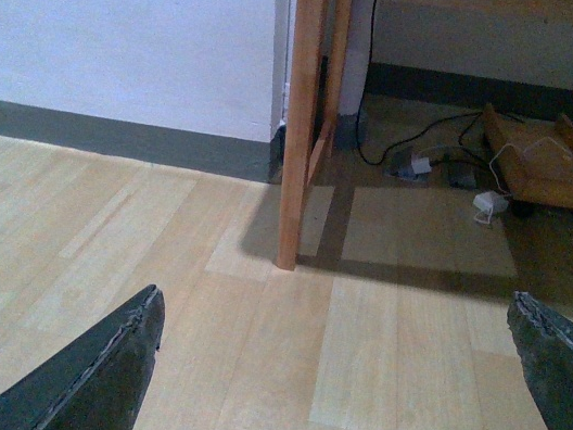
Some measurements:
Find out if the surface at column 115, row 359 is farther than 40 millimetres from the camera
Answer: Yes.
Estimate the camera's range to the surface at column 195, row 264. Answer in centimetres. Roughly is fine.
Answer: Roughly 86 centimetres from the viewpoint.
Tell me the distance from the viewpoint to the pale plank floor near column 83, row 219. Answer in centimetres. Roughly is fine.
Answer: Roughly 95 centimetres.
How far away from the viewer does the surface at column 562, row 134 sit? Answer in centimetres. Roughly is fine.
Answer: Maybe 130 centimetres.
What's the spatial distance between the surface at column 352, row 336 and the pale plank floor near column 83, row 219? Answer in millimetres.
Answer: Approximately 626 millimetres.
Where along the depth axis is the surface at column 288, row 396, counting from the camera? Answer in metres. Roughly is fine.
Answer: The surface at column 288, row 396 sits about 0.64 metres away.
